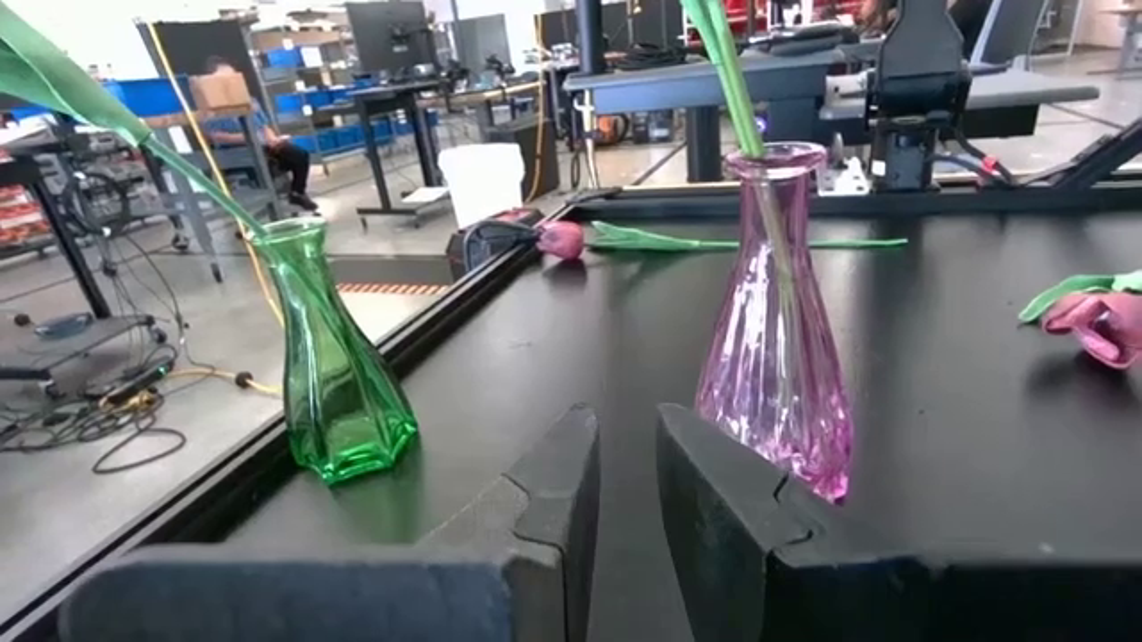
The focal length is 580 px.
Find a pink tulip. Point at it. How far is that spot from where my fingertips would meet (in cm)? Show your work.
Where the fingertips would meet: at (629, 427), depth ≈ 11.0 cm
Pink tulip: at (1100, 318), depth ≈ 30.8 cm
Ahead = object depth - fingertip depth = 30.8 - 11.0 = 19.8 cm
Right of the fingertips ≈ 27.2 cm
Down from the fingertips ≈ -2.3 cm
Total distance = √(ahead² + right² + down²) = √(19.8² + 27.2² + (-2.3)²) = 33.7 cm
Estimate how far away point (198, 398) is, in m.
2.203
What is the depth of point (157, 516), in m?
0.267
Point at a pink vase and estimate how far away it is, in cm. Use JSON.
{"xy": [771, 389], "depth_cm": 21.8}
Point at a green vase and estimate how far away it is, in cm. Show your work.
Position in the image: (350, 419)
Edge pixels: (294, 220), (363, 471)
Apparent size = √((363 - 294)² + (471 - 220)²) = 260 px
Actual size ≈ 13.1 cm
Distance from the camera = focal length × actual size / apparent size = 580 × 13.1 / 260 = 29.2 cm
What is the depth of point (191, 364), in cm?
248.6
